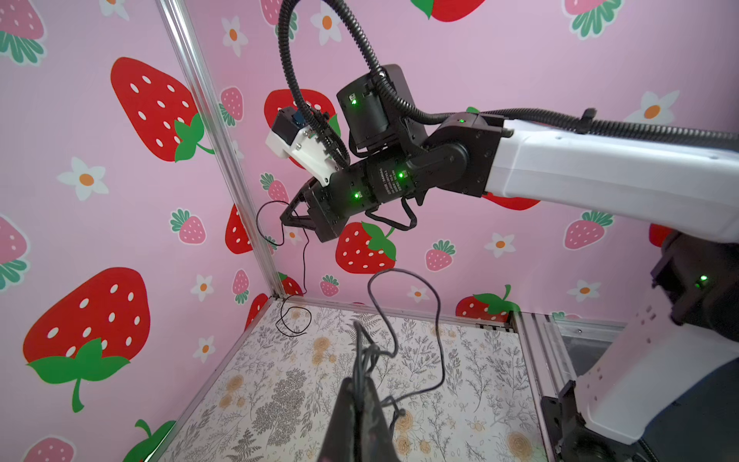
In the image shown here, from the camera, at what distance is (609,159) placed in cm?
19.7

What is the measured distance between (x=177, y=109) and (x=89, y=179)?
0.222m

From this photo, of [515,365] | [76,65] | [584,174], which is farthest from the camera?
[515,365]

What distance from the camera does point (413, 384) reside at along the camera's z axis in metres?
0.565

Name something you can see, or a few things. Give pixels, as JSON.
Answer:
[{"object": "black cable", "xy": [305, 259]}]

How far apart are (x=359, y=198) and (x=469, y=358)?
1.601ft

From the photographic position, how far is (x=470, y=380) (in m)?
0.555

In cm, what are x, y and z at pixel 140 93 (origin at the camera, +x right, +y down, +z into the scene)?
(-42.2, -26.9, 49.8)

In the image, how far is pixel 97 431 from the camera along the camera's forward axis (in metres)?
0.457

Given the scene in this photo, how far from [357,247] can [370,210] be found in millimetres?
392

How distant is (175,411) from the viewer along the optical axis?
0.590m

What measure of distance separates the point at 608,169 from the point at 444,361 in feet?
1.654

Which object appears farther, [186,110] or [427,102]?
[186,110]

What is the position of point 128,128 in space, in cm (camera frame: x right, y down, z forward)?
(-43.1, -20.0, 48.4)

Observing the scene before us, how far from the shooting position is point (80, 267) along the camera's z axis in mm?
429

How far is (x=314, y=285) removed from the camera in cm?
85.9

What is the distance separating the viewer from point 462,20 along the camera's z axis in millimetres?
407

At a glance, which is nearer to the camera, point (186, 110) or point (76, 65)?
point (76, 65)
